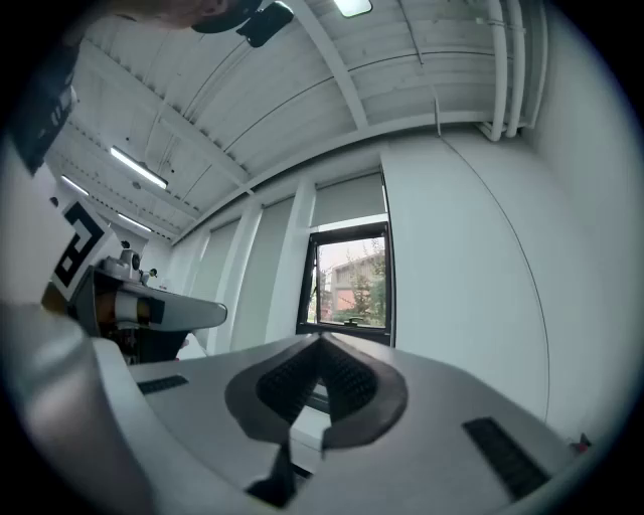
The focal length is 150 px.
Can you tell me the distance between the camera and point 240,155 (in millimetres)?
1584

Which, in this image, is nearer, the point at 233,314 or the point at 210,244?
the point at 233,314

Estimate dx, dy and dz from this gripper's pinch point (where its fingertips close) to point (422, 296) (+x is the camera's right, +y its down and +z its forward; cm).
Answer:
(47.8, 12.7, 54.4)

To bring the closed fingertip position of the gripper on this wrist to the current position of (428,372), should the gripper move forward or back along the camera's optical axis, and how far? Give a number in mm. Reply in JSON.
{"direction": "back", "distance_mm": 59}

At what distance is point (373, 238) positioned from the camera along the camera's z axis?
1280 millimetres

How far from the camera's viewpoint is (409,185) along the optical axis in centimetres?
90.9

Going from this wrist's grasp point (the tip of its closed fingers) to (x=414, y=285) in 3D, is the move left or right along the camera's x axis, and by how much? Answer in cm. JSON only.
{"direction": "right", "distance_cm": 45.2}

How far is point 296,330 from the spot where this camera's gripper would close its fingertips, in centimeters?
121.3

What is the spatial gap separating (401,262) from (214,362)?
2.768 feet

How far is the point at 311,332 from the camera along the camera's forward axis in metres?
1.13

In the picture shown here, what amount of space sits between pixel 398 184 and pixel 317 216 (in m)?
0.81

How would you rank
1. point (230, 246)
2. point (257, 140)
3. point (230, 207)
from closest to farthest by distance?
point (257, 140)
point (230, 246)
point (230, 207)

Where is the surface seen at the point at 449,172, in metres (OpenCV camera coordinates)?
(0.872, -0.607, 0.798)

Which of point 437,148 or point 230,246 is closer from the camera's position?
point 437,148

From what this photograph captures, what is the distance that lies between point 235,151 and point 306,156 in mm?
978

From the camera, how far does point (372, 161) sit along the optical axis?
1.30 metres

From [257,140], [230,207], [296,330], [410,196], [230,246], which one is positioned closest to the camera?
[410,196]

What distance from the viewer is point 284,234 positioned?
1640mm

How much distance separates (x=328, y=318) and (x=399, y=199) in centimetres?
112.3

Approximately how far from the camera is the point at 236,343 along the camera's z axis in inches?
54.41

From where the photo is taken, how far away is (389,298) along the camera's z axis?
96.0 centimetres

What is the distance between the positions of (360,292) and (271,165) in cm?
186.0

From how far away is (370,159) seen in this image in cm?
128.4

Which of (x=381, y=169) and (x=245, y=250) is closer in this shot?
(x=381, y=169)

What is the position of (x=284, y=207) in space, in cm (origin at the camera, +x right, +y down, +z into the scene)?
(-51.1, -65.3, 183.5)

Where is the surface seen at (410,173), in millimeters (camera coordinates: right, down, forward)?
(625, -628, 939)

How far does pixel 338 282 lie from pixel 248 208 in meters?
1.62
